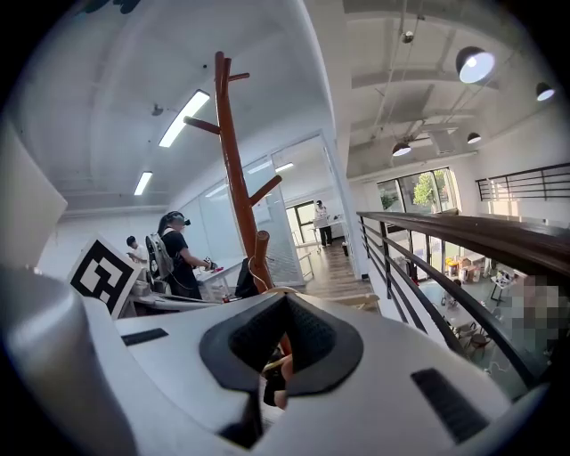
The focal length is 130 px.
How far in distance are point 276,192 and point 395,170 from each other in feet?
14.363

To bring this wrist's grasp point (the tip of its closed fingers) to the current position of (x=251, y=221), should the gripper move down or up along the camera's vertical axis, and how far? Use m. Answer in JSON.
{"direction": "up", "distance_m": 0.063}

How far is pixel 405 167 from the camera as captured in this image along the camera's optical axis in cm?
354.3

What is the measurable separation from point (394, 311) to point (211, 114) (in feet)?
11.889

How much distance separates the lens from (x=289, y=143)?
2060mm

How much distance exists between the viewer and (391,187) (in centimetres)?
425.5

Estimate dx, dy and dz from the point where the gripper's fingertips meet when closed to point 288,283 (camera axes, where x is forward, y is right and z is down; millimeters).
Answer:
(2315, 21, 1020)

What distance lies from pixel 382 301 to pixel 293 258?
1490 millimetres

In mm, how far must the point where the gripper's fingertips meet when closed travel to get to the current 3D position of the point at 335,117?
1843

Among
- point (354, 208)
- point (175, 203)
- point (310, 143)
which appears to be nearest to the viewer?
point (354, 208)

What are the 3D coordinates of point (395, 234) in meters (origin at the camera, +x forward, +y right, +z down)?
(4.285, 4.098, 0.301)

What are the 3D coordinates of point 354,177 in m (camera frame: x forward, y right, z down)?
(4.198, 2.318, -1.686)

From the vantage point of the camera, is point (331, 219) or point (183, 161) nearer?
point (183, 161)

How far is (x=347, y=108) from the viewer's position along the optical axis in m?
1.111

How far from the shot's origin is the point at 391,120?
8.759 feet

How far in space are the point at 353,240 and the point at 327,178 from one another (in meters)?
3.303

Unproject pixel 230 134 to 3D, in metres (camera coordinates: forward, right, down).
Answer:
(0.242, -0.122, -0.198)

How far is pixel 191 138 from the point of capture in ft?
7.322

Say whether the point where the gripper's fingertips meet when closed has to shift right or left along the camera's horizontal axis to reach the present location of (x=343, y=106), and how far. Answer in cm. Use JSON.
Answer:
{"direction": "right", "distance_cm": 60.1}

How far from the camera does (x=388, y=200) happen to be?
4347 mm

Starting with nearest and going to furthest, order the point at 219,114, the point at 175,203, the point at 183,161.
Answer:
the point at 219,114 → the point at 183,161 → the point at 175,203

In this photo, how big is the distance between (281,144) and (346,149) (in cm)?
115.4

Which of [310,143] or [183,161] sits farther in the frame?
[183,161]

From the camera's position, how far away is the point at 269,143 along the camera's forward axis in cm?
216.9

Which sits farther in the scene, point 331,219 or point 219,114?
point 331,219

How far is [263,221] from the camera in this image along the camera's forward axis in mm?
2430

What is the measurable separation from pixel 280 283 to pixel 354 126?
14.308ft
